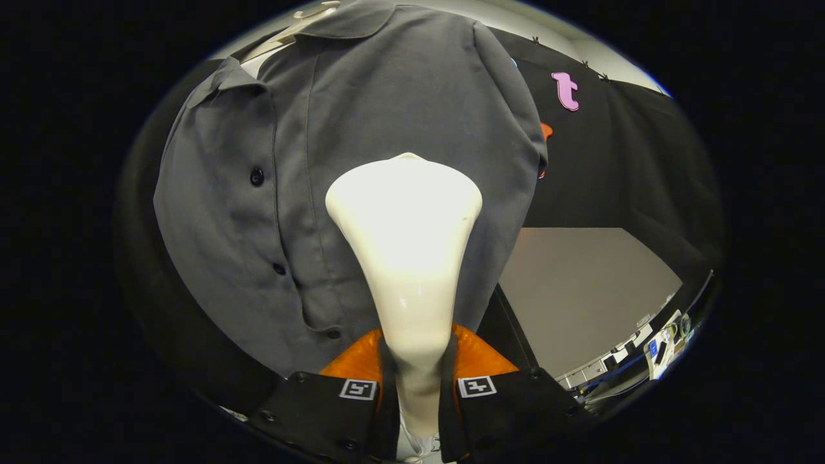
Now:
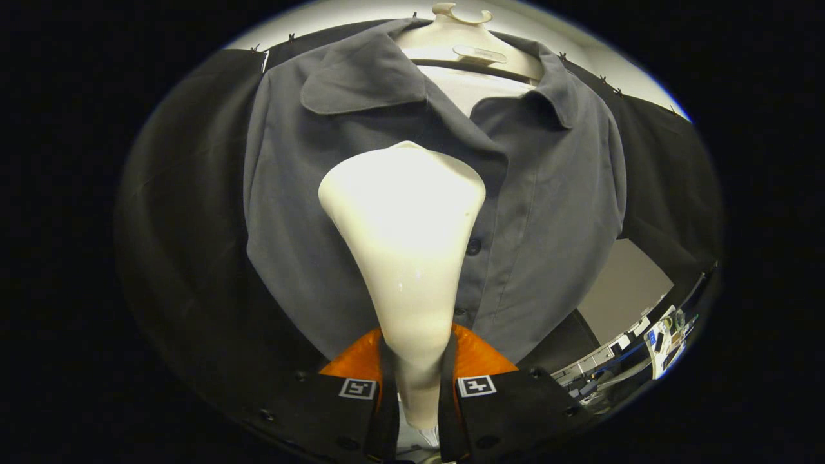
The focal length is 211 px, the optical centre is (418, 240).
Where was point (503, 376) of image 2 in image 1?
on the gripper
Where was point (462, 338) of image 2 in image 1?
on the gripper
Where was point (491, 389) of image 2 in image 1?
on the gripper
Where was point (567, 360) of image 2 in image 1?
hidden
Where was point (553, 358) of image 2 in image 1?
hidden
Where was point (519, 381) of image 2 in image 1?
on the gripper
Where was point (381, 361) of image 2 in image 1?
on the gripper
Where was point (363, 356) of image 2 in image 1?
on the gripper
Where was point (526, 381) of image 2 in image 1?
on the gripper
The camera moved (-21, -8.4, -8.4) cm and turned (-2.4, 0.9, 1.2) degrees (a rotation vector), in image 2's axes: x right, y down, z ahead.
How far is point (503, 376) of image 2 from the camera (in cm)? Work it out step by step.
Match in image 1: it moves with the camera, so can't triangulate
Depth by eye ≈ 6.4 cm
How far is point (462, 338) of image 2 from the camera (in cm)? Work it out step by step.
Match in image 1: it moves with the camera, so can't triangulate
Depth by eye ≈ 11.4 cm
